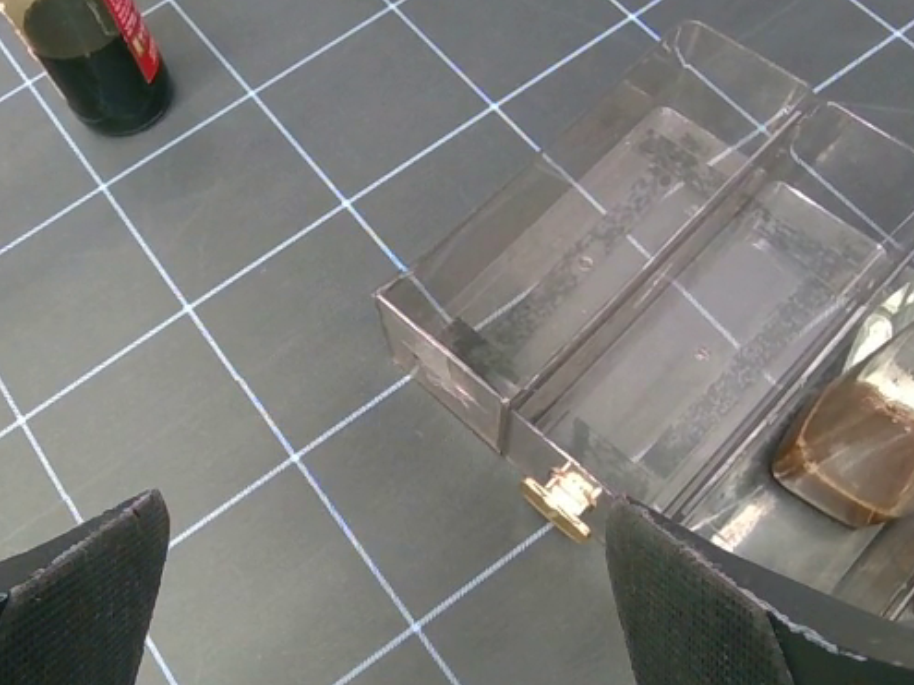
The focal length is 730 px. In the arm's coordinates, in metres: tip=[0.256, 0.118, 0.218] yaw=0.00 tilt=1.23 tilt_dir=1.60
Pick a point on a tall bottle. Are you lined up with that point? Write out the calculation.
Tall bottle: at (85, 30)
Spot straight below the gripper: (418, 614)
Error right in the picture ≈ -0.172 m
Error up in the picture ≈ 0.289 m
Picture right, in the arm's axes = (cos(yaw), sin(yaw)) = (cos(0.00), sin(0.00)) = (1.000, 0.000)
Picture up, in the arm's axes = (-sin(yaw), cos(yaw)) = (0.000, 1.000)
Move = error right * picture right + error up * picture up = -0.172 * (1.000, 0.000) + 0.289 * (0.000, 1.000) = (-0.172, 0.289) m
Goal = tip + move = (0.256, 0.118) + (-0.172, 0.289) = (0.084, 0.407) m
Length of the move = sqrt((-0.172)^2 + 0.289^2) = 0.336 m
Lined up (within 0.02 m)? 0.336 >= 0.02, so no
